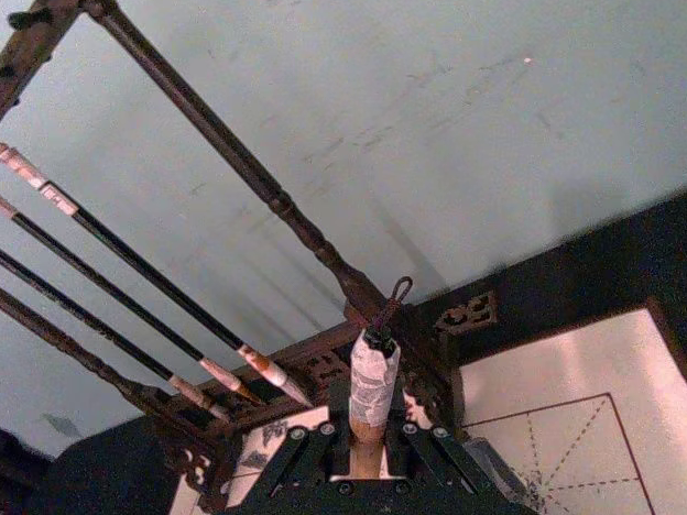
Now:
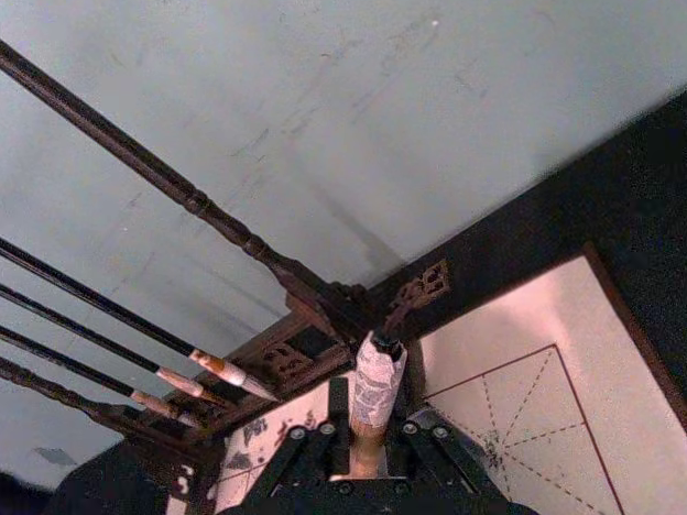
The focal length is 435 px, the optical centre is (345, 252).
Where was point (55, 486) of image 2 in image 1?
[56, 456]
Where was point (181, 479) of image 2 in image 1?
[198, 469]
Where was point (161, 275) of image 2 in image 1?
[206, 265]
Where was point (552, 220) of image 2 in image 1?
[612, 268]
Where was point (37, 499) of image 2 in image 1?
[38, 464]
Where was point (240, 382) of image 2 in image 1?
[281, 383]
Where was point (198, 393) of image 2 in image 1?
[235, 387]
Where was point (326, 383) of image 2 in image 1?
hidden
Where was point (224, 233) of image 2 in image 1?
[300, 236]
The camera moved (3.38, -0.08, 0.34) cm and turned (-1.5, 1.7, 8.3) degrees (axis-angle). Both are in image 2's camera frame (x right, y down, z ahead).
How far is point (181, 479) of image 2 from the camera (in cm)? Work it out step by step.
Match in image 1: (198, 469)
Lens distortion: small
Without the rotation = (198, 469) rotated by (1.5, -1.7, -8.3) degrees = (218, 477)
Disparity in x = 218 − 181 = 37 px
Pixels from centre = 218 − 345 = -127 px
Depth = (focal length × move right − pixels from centre × move ahead) ÷ disparity = (435 × 3.38 − (-127) × 0.34) ÷ 37 = (1470.3 − (-43.18)) ÷ 37 = 1513.48 ÷ 37 = 40.9 cm
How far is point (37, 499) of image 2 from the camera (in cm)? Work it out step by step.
Match in image 1: (38, 464)
Lens distortion: small
Without the rotation = (38, 464) rotated by (1.5, -1.7, -8.3) degrees = (56, 497)
Disparity in x = 56 − 37 = 19 px
Pixels from centre = 56 − 345 = -289 px
Depth = (focal length × move right − pixels from centre × move ahead) ÷ disparity = (435 × 3.38 − (-289) × 0.34) ÷ 19 = (1470.3 − (-98.26)) ÷ 19 = 1568.56 ÷ 19 = 82.6 cm
